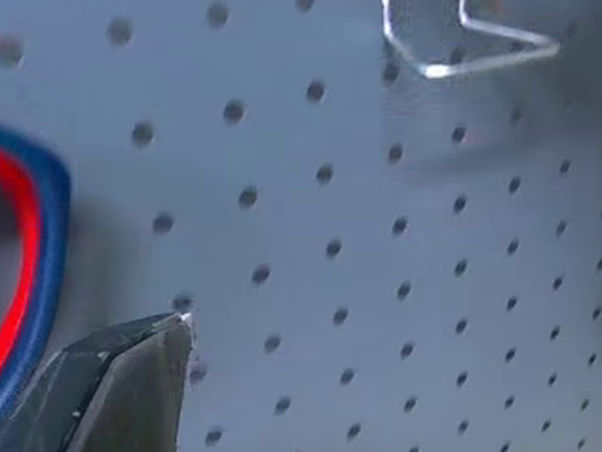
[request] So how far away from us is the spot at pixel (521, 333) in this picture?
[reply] That's 28.1 centimetres.
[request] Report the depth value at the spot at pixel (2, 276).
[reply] 17.7 centimetres from the camera.
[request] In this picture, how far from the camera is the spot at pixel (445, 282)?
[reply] Its depth is about 25.1 centimetres.
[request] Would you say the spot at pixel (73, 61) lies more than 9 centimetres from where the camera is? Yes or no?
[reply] Yes
